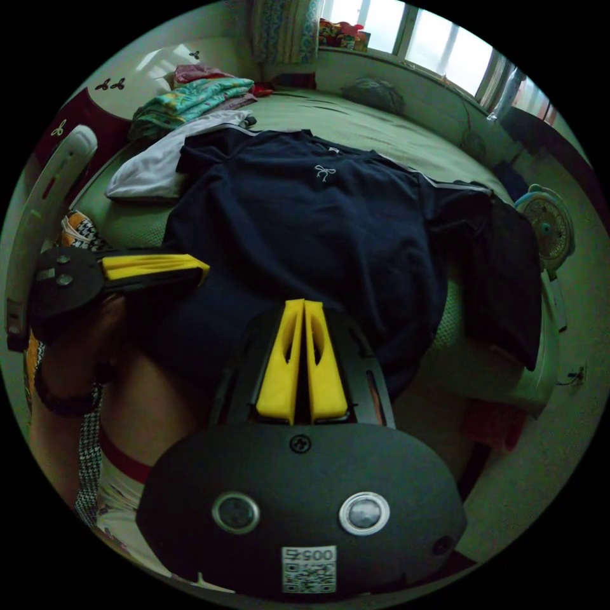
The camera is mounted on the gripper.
> dist pixel (365, 317) to pixel (413, 422), in mm? Reply in plain English.
Roughly 170 mm in a straight line.
> How far away does pixel (419, 175) sit from the point where this was shot, in mm? Reply in plain English.
Roughly 283 mm.
> For pixel (391, 206) and pixel (399, 384), which is farther from the camera? Reply in plain English.
Pixel (391, 206).
> Tell me the distance from the viewpoint to pixel (365, 317). Report lengths in mm. Reply in plain English.
209 mm or so.
> How far does the camera sit from pixel (413, 422), in mm? Reply in plain English.
Depth: 194 mm.
> What distance is pixel (363, 277) from the camera at, in mm? Reply in plain English.
Around 215 mm.
> Camera distance of pixel (384, 350), in mm? Reply in plain English.
The camera is 205 mm from pixel (384, 350).
> From pixel (399, 384), how far is pixel (384, 350), in mm? Reply in plain English.
Best guess: 49 mm.
